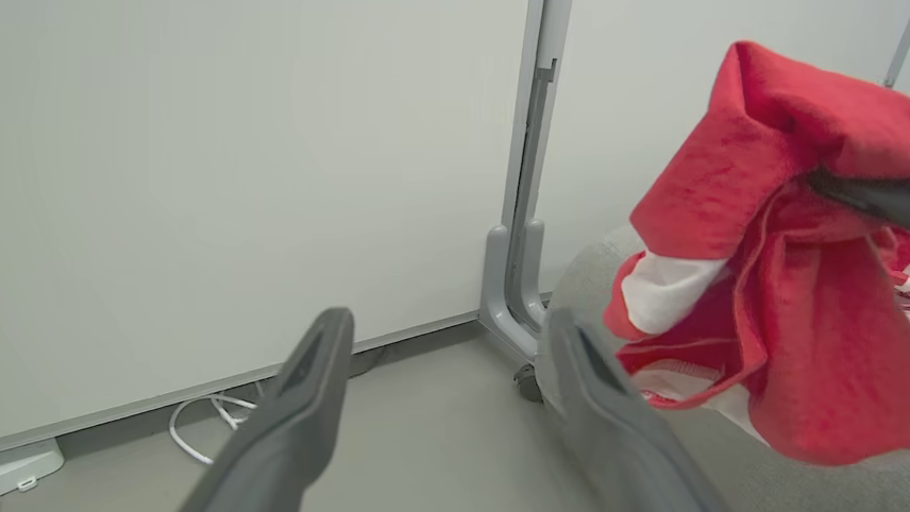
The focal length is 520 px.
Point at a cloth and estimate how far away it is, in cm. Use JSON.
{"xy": [750, 306], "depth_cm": 17.8}
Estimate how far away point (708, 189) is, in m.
0.17
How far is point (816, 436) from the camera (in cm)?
17.7
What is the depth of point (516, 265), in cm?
94.1
